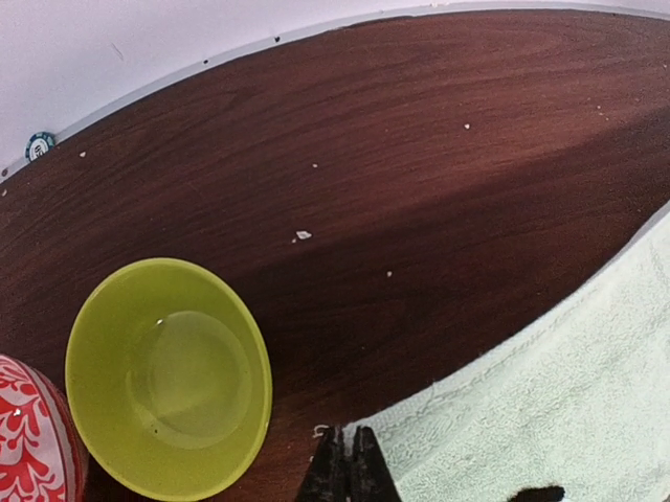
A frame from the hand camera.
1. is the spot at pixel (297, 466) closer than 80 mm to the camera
Nope.
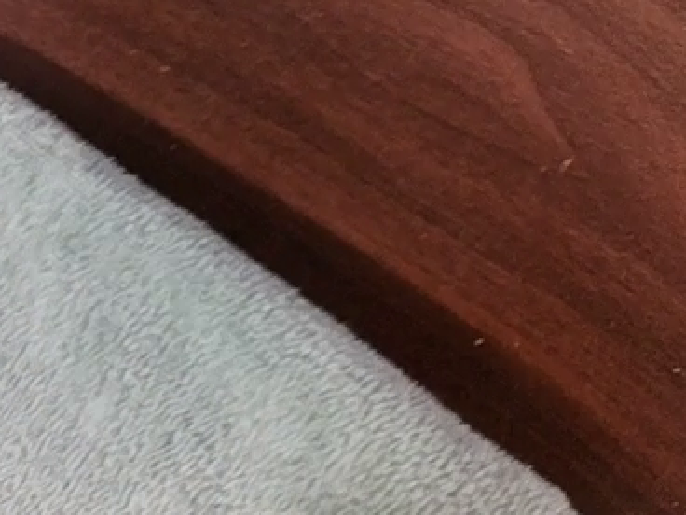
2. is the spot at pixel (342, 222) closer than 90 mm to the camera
Nope.
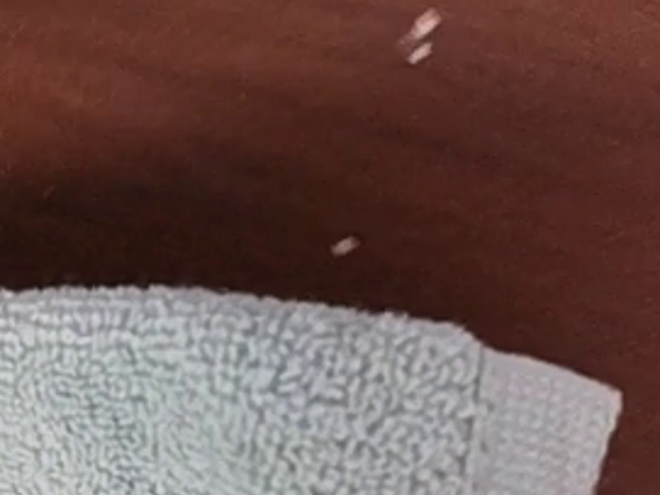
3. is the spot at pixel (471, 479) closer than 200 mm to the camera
Yep.
